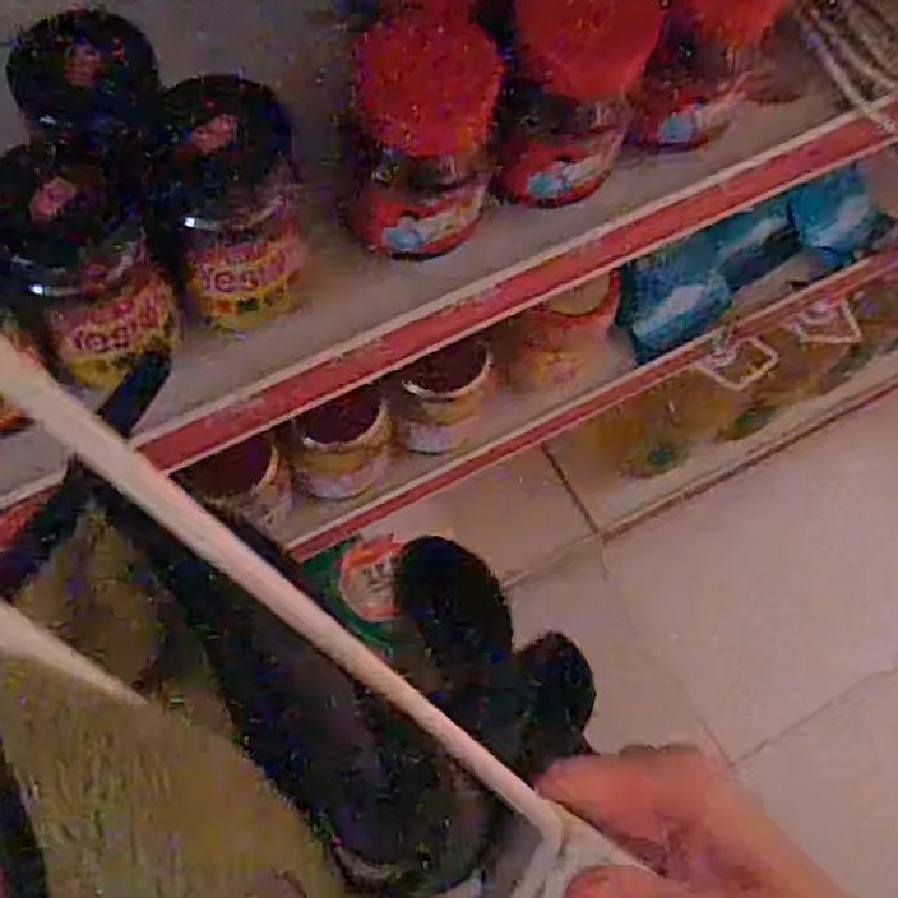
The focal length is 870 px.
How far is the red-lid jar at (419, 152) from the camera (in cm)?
47.4
